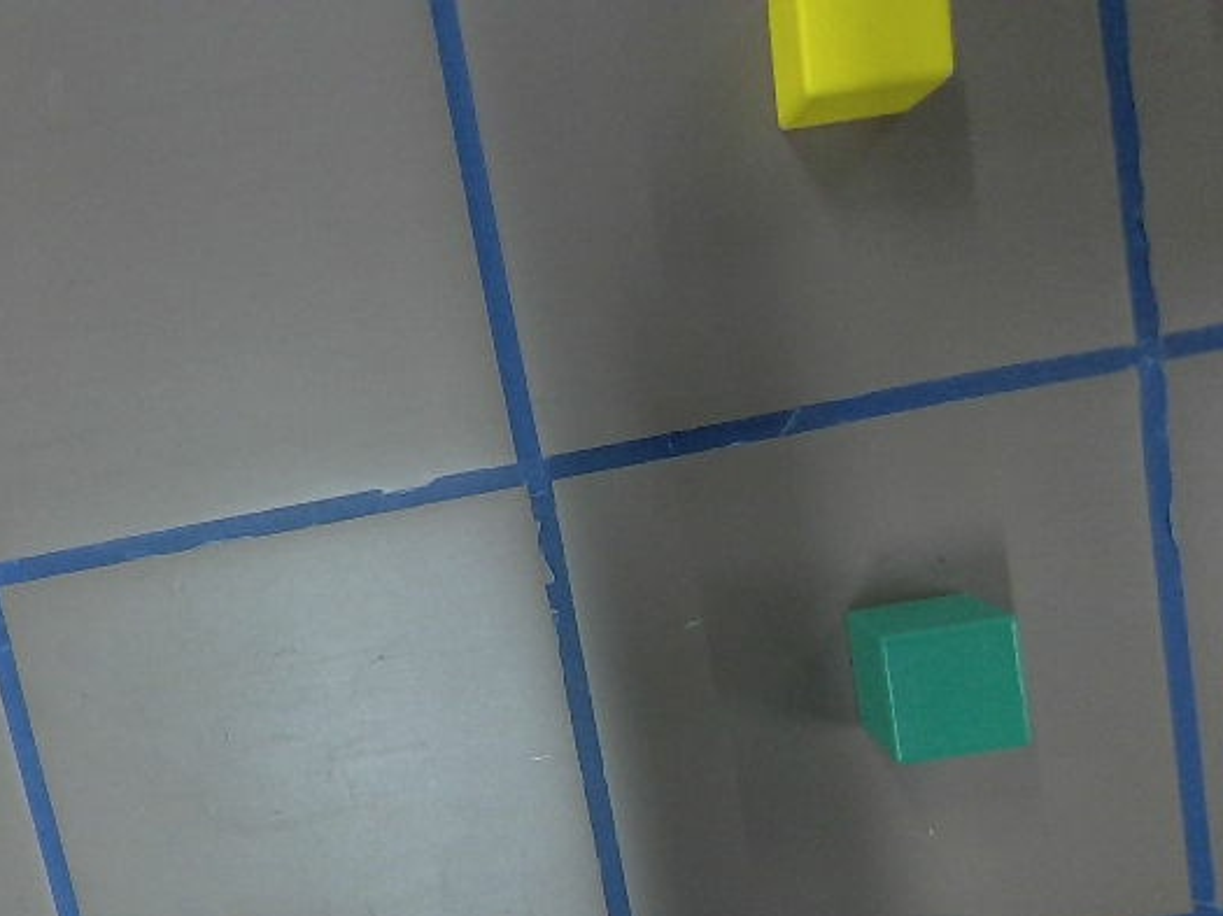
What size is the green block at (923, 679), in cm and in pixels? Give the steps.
Real size ≈ 5.8 cm
Edges: (859, 689), (1020, 666)
Size in pixels = √((1020 − 859)² + (689 − 666)²) = 163 px
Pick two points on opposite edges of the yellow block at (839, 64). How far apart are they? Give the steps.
Real size ≈ 6.0 cm
Edges: (774, 64), (953, 64)
Size in pixels = 953 − 774 = 179 px
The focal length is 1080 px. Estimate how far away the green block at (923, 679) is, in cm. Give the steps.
Depth = focal length × real size / size in pixels = 1080 × 5.8 / 163 = 38.4 cm
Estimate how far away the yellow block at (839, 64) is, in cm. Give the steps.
Depth = focal length × real size / size in pixels = 1080 × 6.0 / 179 = 36.2 cm
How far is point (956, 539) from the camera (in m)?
0.43
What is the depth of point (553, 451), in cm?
43.5
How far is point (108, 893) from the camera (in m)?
0.48
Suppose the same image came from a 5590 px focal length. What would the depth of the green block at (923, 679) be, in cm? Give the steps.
Depth = focal length × real size / size in pixels = 5590 × 5.8 / 163 = 198.9 cm
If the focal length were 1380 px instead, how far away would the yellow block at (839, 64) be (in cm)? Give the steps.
Depth = focal length × real size / size in pixels = 1380 × 6.0 / 179 = 46.3 cm
